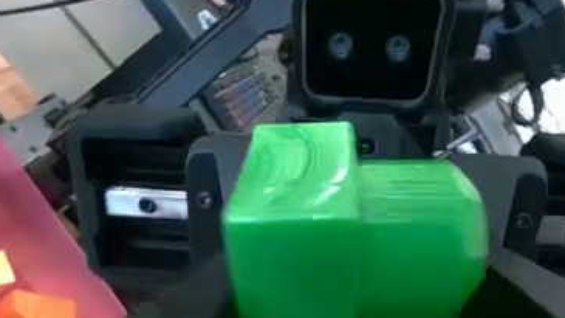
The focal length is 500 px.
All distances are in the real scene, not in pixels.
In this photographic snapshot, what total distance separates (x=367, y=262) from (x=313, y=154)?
2.1 cm

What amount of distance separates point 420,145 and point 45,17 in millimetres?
2640

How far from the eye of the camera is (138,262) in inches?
7.22

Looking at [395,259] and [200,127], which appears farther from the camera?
[200,127]

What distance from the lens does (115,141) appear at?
0.162 meters

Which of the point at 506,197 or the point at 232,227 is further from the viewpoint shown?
the point at 506,197

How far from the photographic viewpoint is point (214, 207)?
148 millimetres

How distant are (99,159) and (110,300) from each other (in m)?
0.393

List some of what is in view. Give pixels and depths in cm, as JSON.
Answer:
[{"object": "green brick", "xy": [350, 267], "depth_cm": 7.3}]

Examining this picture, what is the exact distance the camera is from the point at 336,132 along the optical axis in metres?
0.092

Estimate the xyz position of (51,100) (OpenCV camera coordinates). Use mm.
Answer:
(-306, -78, 689)

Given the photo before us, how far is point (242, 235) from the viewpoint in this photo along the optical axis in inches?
2.87

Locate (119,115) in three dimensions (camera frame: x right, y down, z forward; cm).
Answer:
(-5.2, -1.4, 16.6)

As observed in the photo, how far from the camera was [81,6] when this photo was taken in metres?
2.776

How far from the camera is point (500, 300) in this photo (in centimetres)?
8.0

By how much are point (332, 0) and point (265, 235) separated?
0.103m

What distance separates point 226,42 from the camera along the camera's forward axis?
0.519 m

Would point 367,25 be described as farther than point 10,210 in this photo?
No
